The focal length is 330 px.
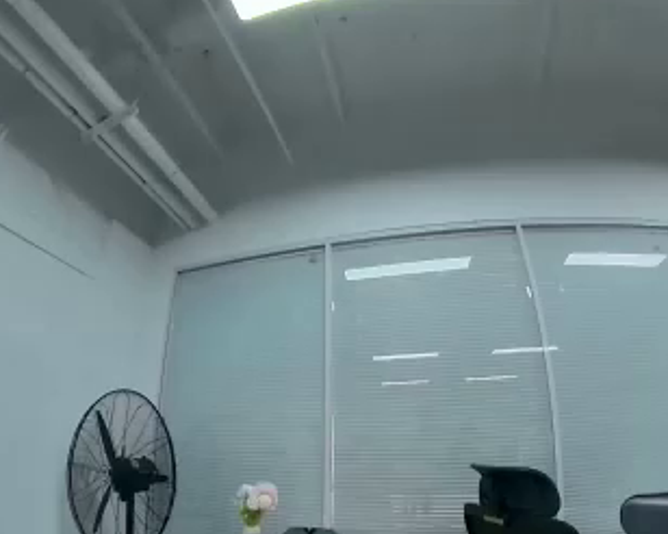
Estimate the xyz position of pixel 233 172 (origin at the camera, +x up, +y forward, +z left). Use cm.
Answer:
(77.9, 263.7, 78.9)

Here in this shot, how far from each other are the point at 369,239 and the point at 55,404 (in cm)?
202.5

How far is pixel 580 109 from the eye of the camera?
229.3 centimetres

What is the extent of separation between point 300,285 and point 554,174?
180.0 centimetres

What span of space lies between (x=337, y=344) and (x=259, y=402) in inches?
21.58

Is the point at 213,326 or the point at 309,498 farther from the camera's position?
the point at 213,326

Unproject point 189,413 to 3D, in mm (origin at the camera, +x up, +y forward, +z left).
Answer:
(-844, 1714, 878)

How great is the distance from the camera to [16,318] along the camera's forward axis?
1.25m

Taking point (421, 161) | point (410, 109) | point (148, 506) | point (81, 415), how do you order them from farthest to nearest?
point (410, 109) → point (421, 161) → point (81, 415) → point (148, 506)

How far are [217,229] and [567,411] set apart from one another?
2.44 meters

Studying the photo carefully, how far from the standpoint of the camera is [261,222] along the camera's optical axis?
7.509 ft

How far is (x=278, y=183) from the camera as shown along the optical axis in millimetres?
2446

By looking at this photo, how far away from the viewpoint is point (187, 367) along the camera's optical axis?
187.3 centimetres

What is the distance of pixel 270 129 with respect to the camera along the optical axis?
2.78 meters

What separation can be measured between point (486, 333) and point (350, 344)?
72.6 centimetres

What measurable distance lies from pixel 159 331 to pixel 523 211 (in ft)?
8.04

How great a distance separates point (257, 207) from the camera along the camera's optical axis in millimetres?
2374

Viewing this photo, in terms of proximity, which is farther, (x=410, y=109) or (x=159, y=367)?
(x=410, y=109)

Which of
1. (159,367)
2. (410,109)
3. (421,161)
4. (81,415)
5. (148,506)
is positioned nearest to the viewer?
(148,506)

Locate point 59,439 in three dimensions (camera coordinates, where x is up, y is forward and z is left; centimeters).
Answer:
(-81.6, 124.2, 148.1)

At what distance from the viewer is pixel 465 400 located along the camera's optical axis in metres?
1.45

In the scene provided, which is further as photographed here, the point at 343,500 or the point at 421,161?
the point at 421,161

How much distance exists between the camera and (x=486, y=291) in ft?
5.64
